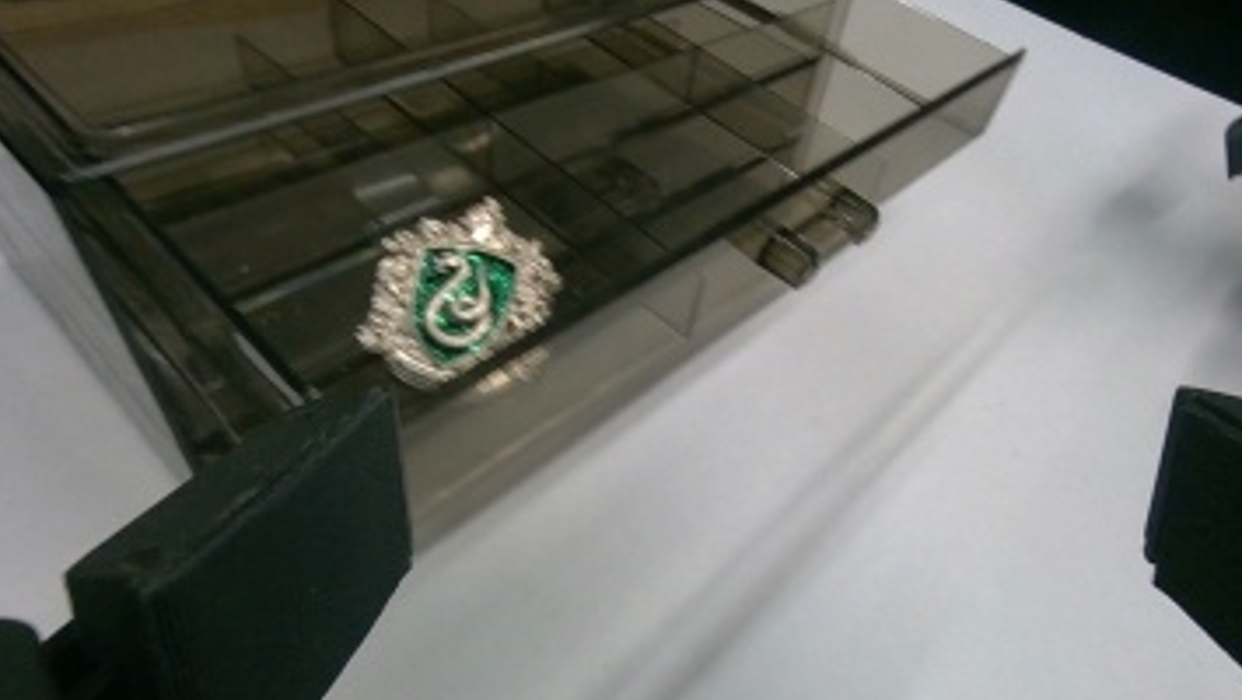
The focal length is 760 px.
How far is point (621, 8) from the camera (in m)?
0.188
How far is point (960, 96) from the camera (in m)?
0.207
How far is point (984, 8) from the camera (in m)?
0.543
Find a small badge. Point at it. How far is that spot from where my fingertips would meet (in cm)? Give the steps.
Where the fingertips would meet: pixel (775, 411), depth ≈ 11.4 cm
Small badge: pixel (467, 278), depth ≈ 14.5 cm
Forward = object depth - fingertip depth = 14.5 - 11.4 = 3.1 cm
Right of the fingertips ≈ -5.6 cm
Down from the fingertips ≈ -2.3 cm
Straight-line distance = √(forward² + right² + down²) = √(3.1² + (-5.6)² + (-2.3)²) = 6.8 cm
